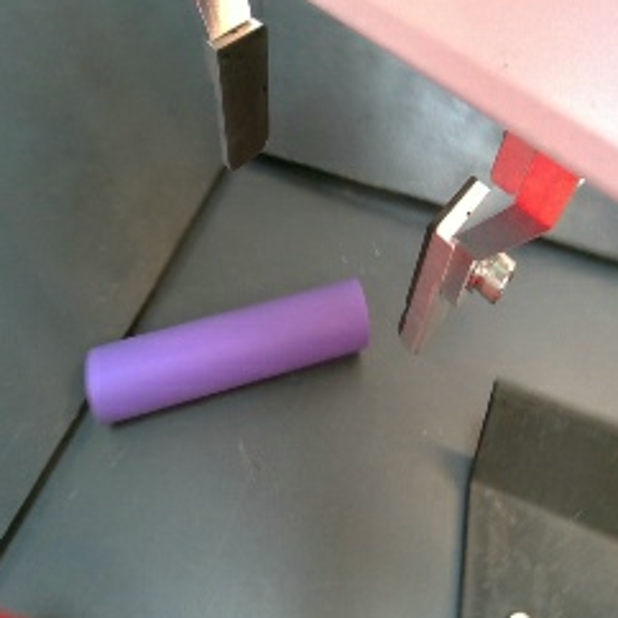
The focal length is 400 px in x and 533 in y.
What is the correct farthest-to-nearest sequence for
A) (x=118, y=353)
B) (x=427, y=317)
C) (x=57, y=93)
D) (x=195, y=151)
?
1. (x=195, y=151)
2. (x=57, y=93)
3. (x=118, y=353)
4. (x=427, y=317)

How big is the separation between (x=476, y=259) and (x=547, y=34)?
0.175ft

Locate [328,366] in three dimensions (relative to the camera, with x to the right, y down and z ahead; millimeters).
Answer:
(11, 26, 241)

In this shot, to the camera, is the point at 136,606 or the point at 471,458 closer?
the point at 136,606

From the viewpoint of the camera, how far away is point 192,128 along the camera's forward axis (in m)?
0.295

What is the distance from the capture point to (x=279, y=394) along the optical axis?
0.231m

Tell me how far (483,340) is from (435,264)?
15.2cm

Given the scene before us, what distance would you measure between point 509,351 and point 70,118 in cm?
28.5

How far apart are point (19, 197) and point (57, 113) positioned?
46 mm

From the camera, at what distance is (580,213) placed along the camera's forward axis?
0.908ft

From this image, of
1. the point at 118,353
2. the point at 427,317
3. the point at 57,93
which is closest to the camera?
the point at 427,317

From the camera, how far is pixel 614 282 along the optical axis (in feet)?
0.909

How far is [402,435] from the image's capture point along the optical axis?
0.727 feet

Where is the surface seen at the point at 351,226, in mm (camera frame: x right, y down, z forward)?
(31, -46, 297)

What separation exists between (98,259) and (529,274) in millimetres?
281

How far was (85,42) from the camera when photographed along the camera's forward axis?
242mm

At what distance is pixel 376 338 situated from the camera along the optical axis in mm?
251

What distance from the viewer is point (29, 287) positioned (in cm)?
20.4

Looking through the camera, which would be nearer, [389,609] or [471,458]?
[389,609]

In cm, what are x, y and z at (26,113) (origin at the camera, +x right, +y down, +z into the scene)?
(-15.5, -8.1, 21.3)

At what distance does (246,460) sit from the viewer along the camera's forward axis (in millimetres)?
212

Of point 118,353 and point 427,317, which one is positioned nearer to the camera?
point 427,317

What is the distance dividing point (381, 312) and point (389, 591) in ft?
0.401
